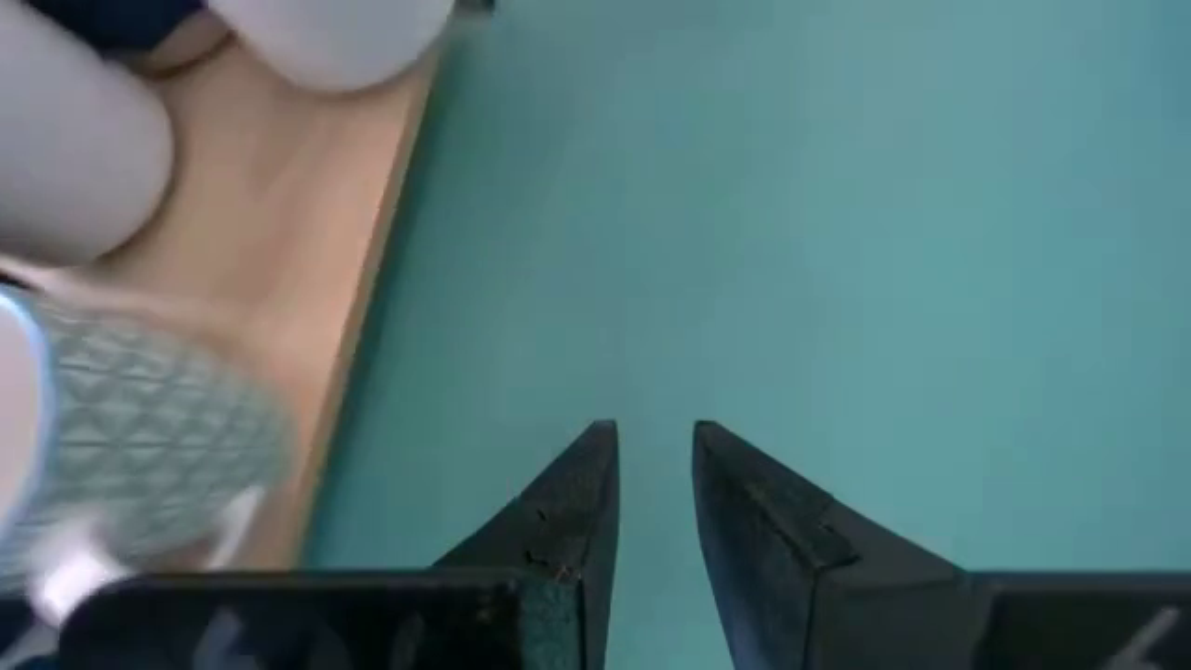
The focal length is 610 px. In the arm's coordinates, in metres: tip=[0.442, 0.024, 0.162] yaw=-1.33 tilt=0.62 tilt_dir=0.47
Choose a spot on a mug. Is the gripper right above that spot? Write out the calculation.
Mug: at (84, 120)
Spot straight below the gripper: (682, 474)
Gap right in the image ≈ -0.222 m
Gap up in the image ≈ 0.132 m
Image right, in the arm's axes = (cos(yaw), sin(yaw)) = (cos(-1.33), sin(-1.33)) = (0.238, -0.971)
Image up, in the arm's axes = (-sin(yaw), cos(yaw)) = (0.971, 0.238)
Move = gap right * image right + gap up * image up = -0.222 * (0.238, -0.971) + 0.132 * (0.971, 0.238) = (0.075, 0.247) m
New position = tip + move = (0.442, 0.024) + (0.075, 0.247) = (0.517, 0.271) m
Distance to move = sqrt(0.075^2 + 0.247^2) = 0.258 m
Lined up (within 0.02 m)? 0.258 >= 0.02, so no
